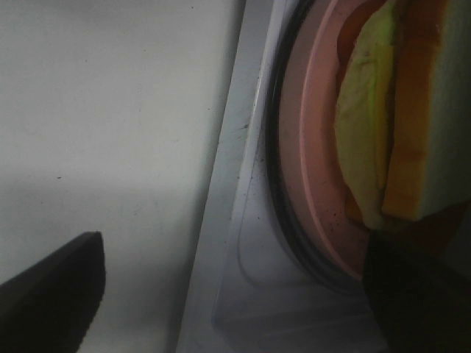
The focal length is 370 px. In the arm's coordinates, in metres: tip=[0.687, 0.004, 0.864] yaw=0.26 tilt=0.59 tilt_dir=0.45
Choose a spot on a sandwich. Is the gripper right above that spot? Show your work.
Sandwich: at (412, 110)
Where the gripper would land: (120, 172)
Error right in the image ≈ 0.126 m
Error up in the image ≈ 0.038 m
Image right, in the arm's axes = (cos(yaw), sin(yaw)) = (cos(0.26), sin(0.26)) = (0.966, 0.257)
Image up, in the arm's axes = (-sin(yaw), cos(yaw)) = (-0.257, 0.966)
Move = error right · image right + error up · image up = 0.126 · (0.966, 0.257) + 0.038 · (-0.257, 0.966) = (0.112, 0.069) m
New position = tip + move = (0.687, 0.004) + (0.112, 0.069) = (0.799, 0.073) m
Distance to move = √(0.112² + 0.069²) = 0.132 m
Lined up (within 0.02 m)? 0.132 ≥ 0.02, so no
